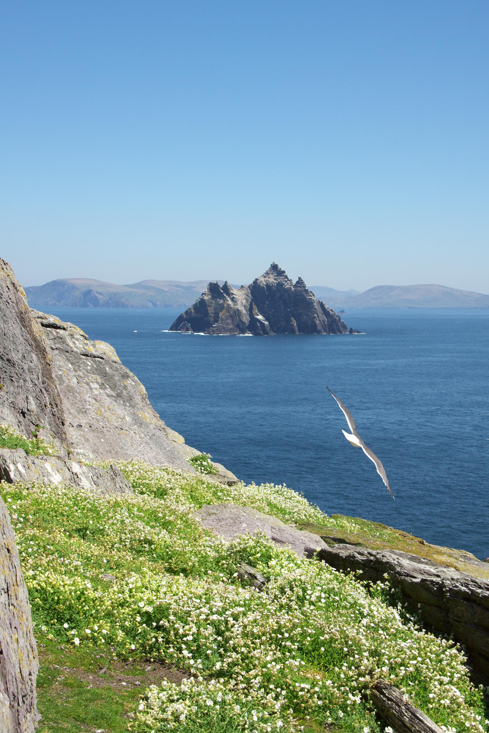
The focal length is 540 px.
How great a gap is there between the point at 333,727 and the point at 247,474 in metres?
49.3

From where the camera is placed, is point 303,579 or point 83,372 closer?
point 303,579

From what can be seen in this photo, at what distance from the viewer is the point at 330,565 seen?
14555mm

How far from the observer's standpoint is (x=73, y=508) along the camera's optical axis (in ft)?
47.1

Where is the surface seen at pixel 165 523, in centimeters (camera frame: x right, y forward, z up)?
(-232, 1573, -456)

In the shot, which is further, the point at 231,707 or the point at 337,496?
the point at 337,496

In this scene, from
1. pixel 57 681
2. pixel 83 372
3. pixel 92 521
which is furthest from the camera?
pixel 83 372

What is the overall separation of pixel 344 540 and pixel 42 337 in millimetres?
14064

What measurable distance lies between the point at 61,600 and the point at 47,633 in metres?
0.63

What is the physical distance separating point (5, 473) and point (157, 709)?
9268 mm

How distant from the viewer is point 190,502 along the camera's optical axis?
62.6ft

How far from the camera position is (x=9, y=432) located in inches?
690

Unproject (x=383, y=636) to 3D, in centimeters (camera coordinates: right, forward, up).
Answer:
(261, 1012, -507)

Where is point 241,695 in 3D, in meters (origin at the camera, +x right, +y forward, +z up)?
(-0.05, 8.04, -4.90)

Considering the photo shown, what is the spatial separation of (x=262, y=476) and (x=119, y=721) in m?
49.2

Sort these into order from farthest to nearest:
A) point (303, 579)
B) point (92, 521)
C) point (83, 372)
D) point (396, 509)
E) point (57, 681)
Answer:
point (396, 509) → point (83, 372) → point (92, 521) → point (303, 579) → point (57, 681)

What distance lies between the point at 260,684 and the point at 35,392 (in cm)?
1484

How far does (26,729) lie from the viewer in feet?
21.9

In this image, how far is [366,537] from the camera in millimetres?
24203

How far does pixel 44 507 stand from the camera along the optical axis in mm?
13547

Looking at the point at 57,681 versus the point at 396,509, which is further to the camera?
the point at 396,509

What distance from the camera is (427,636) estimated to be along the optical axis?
10695mm

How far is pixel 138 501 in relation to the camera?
55.5 feet
